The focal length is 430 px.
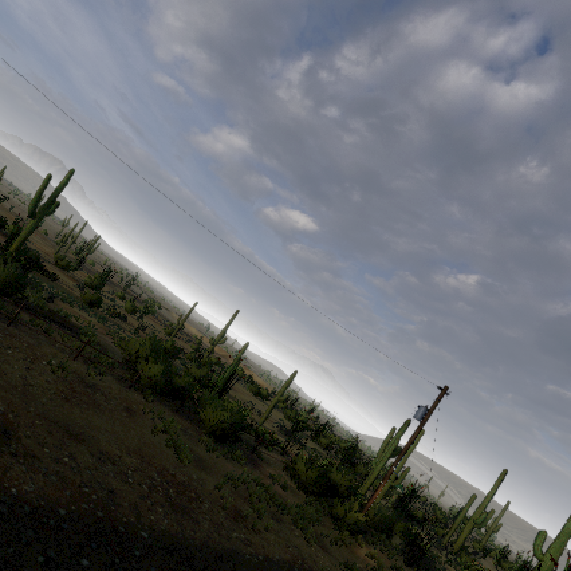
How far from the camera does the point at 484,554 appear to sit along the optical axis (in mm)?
63317

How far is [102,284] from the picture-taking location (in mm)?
62945

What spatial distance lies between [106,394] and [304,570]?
8131mm

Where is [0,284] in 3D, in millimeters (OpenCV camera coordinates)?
(-11668, -1, 16331)

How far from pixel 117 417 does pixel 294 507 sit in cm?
886

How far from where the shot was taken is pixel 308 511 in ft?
55.5

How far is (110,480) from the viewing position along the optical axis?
341 inches

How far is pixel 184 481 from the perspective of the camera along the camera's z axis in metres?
11.7

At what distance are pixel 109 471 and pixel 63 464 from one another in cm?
140

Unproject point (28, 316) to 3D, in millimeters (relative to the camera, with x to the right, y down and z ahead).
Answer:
(-10406, 1305, 16219)

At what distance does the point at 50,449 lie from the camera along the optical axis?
315 inches

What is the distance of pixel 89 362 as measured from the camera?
1567 cm

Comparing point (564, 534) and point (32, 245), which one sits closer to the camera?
point (564, 534)

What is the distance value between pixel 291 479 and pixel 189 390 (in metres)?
6.70

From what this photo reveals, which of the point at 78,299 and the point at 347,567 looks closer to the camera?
the point at 347,567

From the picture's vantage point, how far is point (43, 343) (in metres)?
14.1

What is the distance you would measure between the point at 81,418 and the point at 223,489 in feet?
17.5

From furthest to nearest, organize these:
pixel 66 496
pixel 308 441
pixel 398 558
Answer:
pixel 308 441, pixel 398 558, pixel 66 496

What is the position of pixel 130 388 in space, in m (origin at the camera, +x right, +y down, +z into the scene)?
(-6.11, 4.07, 16.06)

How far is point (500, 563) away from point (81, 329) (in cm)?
7277

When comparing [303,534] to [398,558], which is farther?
[398,558]

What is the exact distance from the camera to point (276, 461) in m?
22.7

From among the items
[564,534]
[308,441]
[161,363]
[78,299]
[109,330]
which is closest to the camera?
[161,363]
